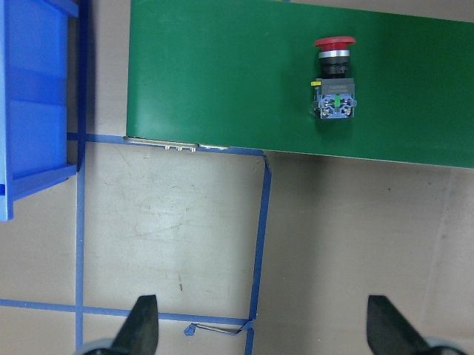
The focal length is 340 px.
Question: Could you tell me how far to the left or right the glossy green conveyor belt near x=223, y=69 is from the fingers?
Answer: left 3.1 centimetres

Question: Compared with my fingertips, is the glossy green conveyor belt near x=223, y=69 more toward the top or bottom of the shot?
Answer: top

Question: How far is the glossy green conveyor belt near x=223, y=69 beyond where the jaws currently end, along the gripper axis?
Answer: 21.8 centimetres

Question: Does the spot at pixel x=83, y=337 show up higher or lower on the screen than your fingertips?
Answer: lower

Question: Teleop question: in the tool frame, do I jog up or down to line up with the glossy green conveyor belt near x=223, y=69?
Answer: up

